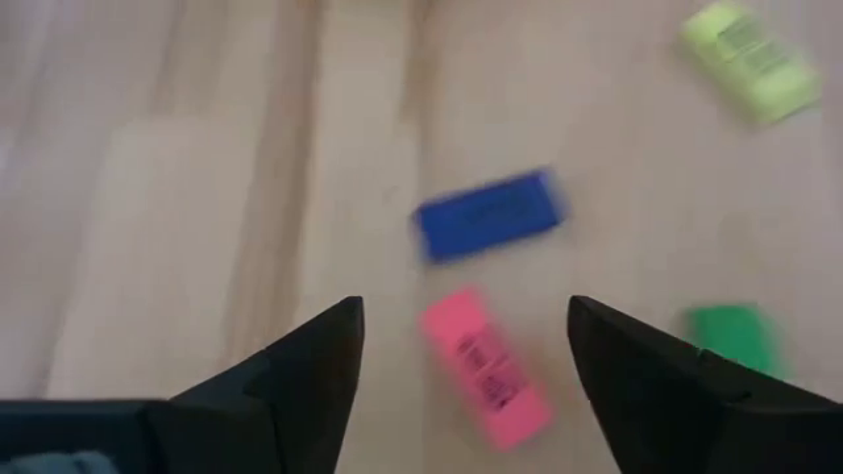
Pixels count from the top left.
**Question:** Tell me how far into the scene the pink eraser at <510, 406> sits, measured from the camera. (in inches) Leave out the unit.
**Answer:** 5.2

**Question:** How wide is the blue eraser at <469, 221>, so I know how far to open the claw? (in inches) Leave out the unit.
**Answer:** 0.8

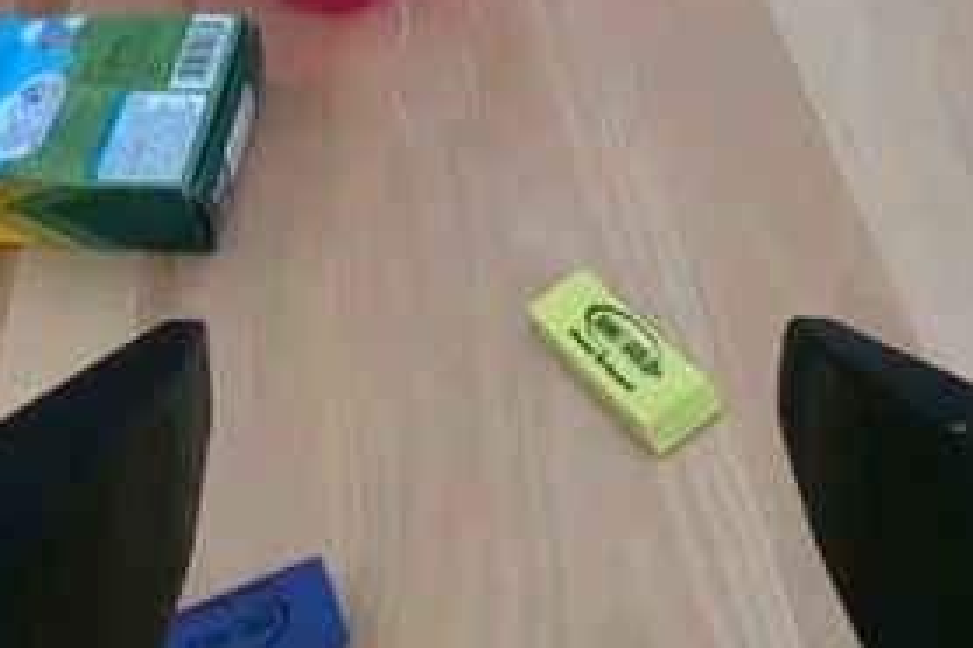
**Question:** Tell me how far into the scene the blue eraser at <257, 635> sits, measured from the camera. (in inches) Leave out the unit.
**Answer:** 9.5

**Question:** How wide is the yellow eraser at <638, 373>, so I know how far to open the claw? (in inches) Leave out the unit.
**Answer:** 0.8

